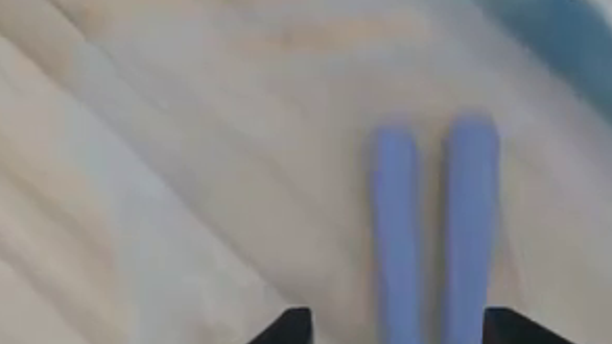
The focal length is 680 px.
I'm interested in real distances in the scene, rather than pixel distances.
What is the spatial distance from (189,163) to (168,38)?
0.158 feet

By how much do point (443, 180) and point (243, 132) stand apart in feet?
0.249

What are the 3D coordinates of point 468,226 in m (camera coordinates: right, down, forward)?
(0.060, 0.020, 0.245)

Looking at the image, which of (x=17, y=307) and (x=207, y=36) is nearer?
(x=17, y=307)

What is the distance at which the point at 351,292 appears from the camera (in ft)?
0.788

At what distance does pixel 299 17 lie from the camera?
0.861 ft

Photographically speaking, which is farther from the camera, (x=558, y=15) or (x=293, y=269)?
(x=558, y=15)

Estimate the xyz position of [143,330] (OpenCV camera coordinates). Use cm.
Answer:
(-5.6, 5.5, 23.5)

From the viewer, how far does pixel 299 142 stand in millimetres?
252

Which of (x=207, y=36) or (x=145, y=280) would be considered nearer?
(x=145, y=280)

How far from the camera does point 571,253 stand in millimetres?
246

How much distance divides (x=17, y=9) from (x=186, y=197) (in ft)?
0.307

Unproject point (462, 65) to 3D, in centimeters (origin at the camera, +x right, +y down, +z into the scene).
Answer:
(6.0, -4.1, 26.0)

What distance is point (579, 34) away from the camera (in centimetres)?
26.5

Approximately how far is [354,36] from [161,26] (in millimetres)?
72

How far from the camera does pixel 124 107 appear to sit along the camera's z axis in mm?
252

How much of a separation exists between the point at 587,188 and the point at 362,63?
98 millimetres

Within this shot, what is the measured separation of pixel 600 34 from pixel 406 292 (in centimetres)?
12.9

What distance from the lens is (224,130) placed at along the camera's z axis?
0.826ft

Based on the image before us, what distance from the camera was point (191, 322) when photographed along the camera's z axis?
236 millimetres

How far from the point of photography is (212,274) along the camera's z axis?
0.240 m
